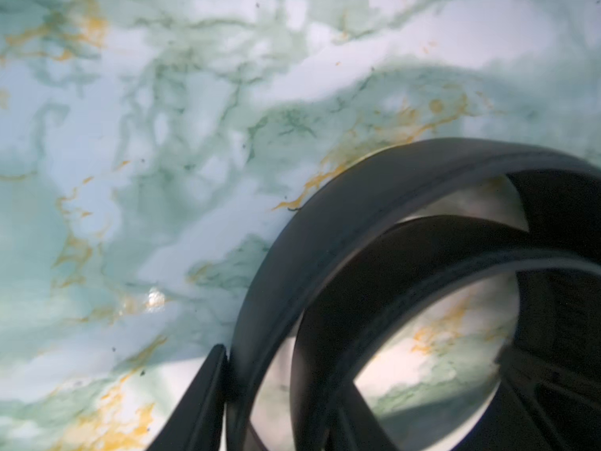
### Give me the side offset to the black stitched belt at pixel (578, 348), measured from the fingertips. (in inches) Format: JSON Positive means right.
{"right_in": 4.8}

